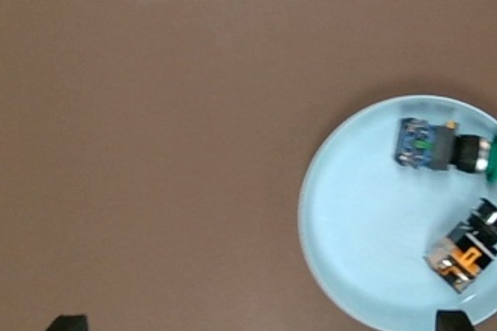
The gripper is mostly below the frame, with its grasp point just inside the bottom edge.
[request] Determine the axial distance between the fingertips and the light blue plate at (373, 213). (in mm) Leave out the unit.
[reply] 287
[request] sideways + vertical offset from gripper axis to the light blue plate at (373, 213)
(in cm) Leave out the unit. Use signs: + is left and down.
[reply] (-6.5, 4.9)
